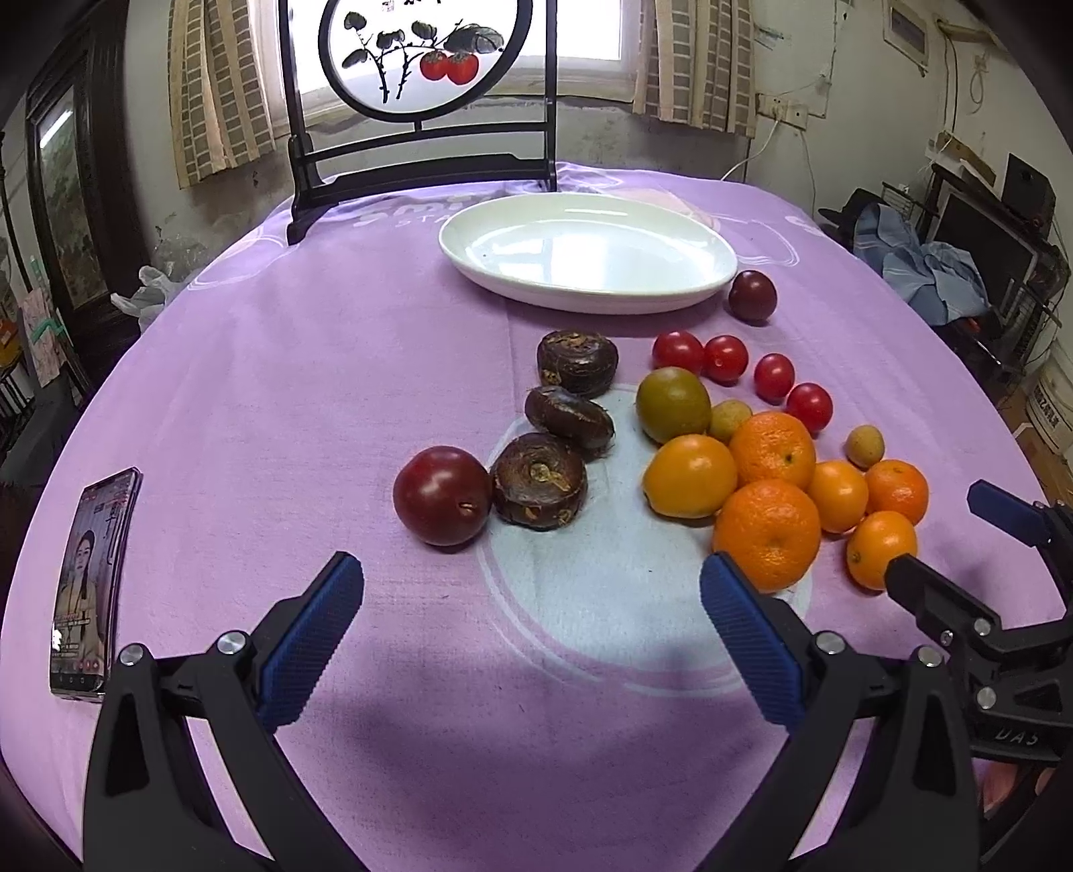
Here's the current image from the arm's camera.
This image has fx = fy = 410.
### How wide should I open the fingers to get around the dark brown fruit at (538, 476)? (Unit: cm) A rough figure will do.
roughly 4 cm

### Camera-to-white oval plate at (571, 252) range? (Unit: cm) A rough figure will do.
roughly 34 cm

### How far is it from the white oval plate at (571, 252) over to the dark brown fruit at (538, 476)? (Unit: cm) A rough figure will do.
roughly 26 cm

